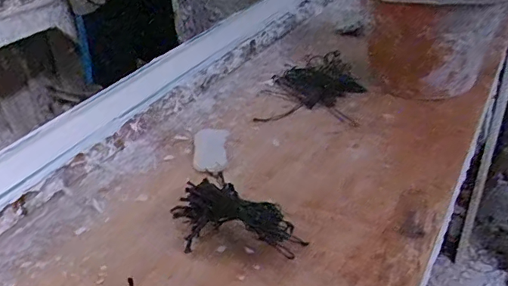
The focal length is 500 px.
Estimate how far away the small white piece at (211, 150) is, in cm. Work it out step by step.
Endpoints: (211, 128), (211, 171)
Actual span ≈ 6.8 cm
Apparent span = 171 − 128 = 43 px
Depth = focal length × actual span ÷ apparent span = 500 × 6.8 ÷ 43 = 79.1 cm
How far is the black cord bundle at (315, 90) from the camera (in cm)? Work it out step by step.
Endpoints: (265, 89), (363, 92)
Actual span ≈ 18.7 cm
Apparent span = √((363 − 265)² + (92 − 89)²) = 98 px
Depth = focal length × actual span ÷ apparent span = 500 × 18.7 ÷ 98 = 95.4 cm
